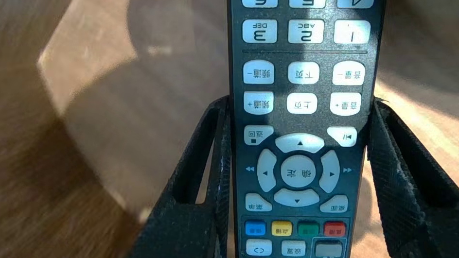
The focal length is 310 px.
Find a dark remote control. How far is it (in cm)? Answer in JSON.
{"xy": [304, 34], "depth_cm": 9.6}
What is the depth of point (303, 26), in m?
0.10
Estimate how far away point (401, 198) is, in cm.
8.0
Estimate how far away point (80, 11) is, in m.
0.14
